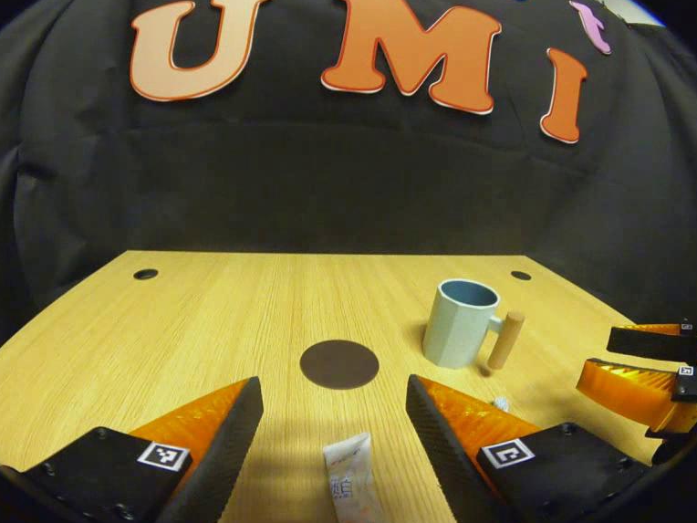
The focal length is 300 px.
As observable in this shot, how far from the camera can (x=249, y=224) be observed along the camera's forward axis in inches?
23.46

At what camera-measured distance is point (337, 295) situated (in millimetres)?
480

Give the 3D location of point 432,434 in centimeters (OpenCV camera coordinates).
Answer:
(3.5, 8.0, 9.6)

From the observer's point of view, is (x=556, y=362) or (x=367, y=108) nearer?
(x=556, y=362)

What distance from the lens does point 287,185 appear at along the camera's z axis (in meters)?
0.567

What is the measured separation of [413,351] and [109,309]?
0.458m

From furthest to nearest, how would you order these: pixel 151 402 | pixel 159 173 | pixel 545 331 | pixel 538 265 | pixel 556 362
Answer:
pixel 538 265 > pixel 159 173 > pixel 545 331 > pixel 556 362 > pixel 151 402

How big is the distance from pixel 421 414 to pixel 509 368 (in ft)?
0.901

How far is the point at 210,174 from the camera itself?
524mm

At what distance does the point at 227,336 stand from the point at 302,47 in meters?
0.574

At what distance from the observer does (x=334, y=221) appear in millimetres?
623

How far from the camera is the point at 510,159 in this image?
0.594 m

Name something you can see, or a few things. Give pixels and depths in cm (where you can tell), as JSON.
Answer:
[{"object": "toothpaste", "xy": [357, 505]}, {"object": "wooden desktop", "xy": [184, 323], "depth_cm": 35.3}]

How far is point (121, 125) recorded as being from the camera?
0.413 metres

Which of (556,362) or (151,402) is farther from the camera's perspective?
(556,362)

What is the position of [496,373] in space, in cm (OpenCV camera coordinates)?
(18.5, 15.7, 30.5)

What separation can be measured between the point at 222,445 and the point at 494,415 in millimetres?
104

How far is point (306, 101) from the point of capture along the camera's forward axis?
1.555ft
